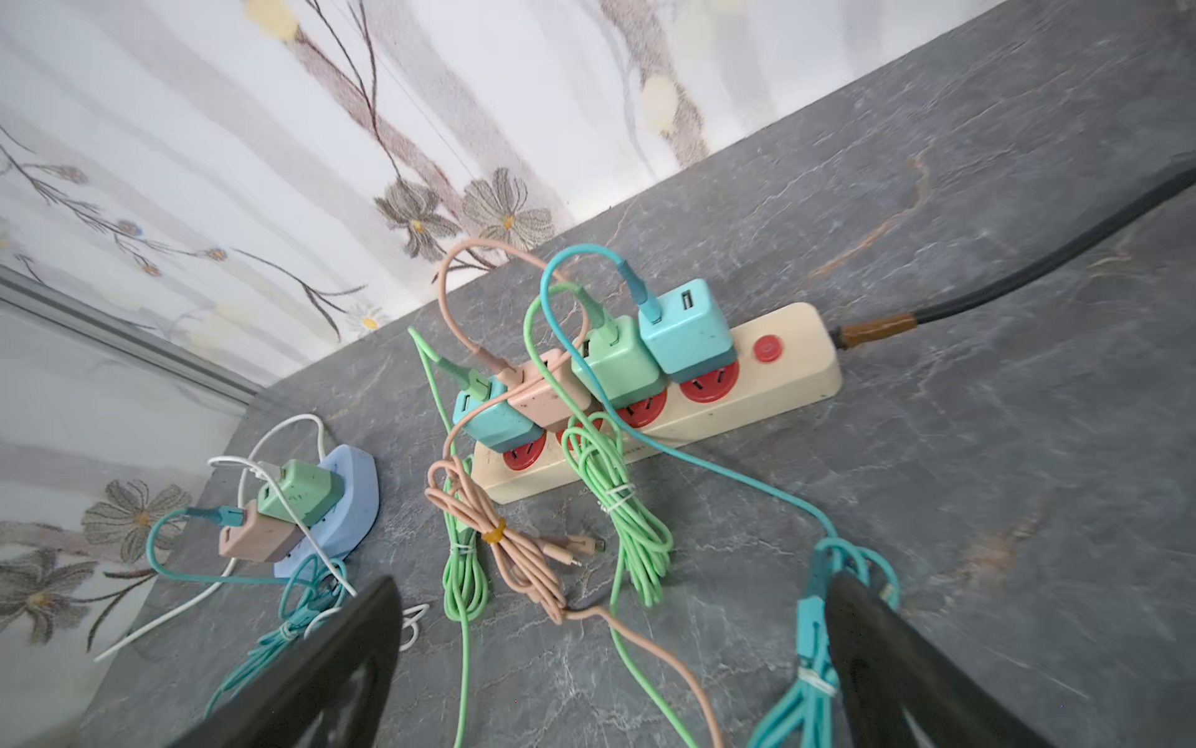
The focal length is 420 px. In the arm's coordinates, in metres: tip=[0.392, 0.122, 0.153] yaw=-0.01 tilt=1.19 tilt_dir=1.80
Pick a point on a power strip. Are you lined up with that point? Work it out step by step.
Power strip: at (787, 362)
Going straight down, the gripper lands at: (769, 661)
Error right in the image ≈ 0.045 m
Error up in the image ≈ 0.119 m
Image right, in the arm's axes = (cos(yaw), sin(yaw)) = (cos(-0.01), sin(-0.01)) = (1.000, -0.010)
Image up, in the arm's axes = (-sin(yaw), cos(yaw)) = (0.010, 1.000)
Move = error right × image right + error up × image up = 0.045 × (1.000, -0.010) + 0.119 × (0.010, 1.000) = (0.046, 0.119) m
Goal = tip + move = (0.392, 0.122) + (0.046, 0.119) = (0.438, 0.241) m
Distance to move = √(0.046² + 0.119²) = 0.128 m
Lined up (within 0.02 m)? 0.128 ≥ 0.02, so no
